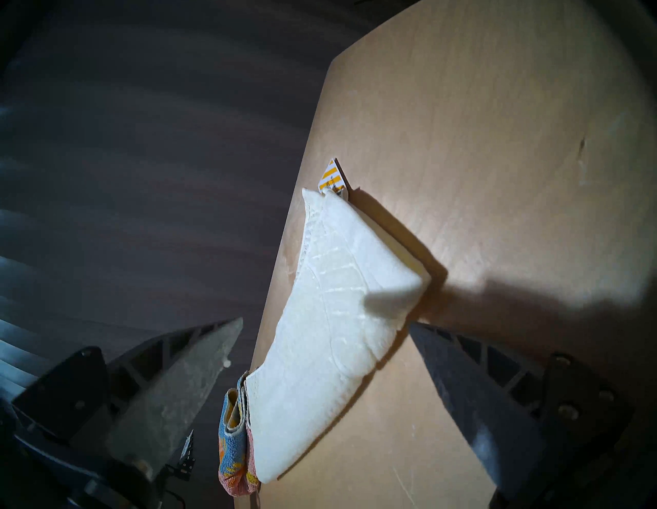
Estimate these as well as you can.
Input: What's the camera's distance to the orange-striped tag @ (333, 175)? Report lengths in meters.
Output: 0.28 meters
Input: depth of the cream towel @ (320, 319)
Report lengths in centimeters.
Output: 23 centimeters
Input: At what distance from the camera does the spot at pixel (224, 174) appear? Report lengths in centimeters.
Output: 87 centimeters
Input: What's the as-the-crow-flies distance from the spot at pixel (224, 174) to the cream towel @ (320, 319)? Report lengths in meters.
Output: 0.81 meters
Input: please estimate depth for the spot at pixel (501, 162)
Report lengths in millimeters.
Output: 100 millimeters
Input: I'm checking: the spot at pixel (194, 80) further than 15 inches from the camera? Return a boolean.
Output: true
